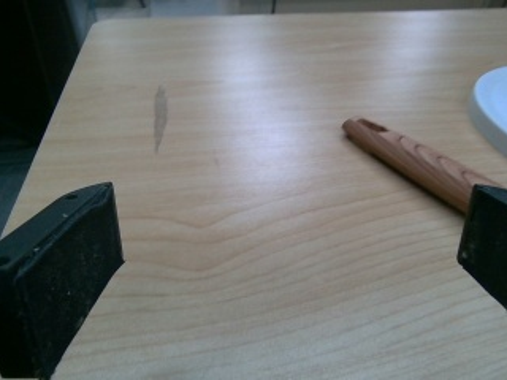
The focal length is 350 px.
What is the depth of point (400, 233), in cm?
16.6
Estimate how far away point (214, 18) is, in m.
0.422
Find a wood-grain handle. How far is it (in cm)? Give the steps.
Position in the image: (430, 168)
Opposite edges: (409, 177), (427, 145)
Size in pixels = sqrt((427 - 409)^2 + (177 - 145)^2) = 37 px
True size ≈ 2.1 cm
Depth = focal length * true size / size in pixels = 350 * 2.1 / 37 = 19.9 cm
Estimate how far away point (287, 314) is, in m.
0.134
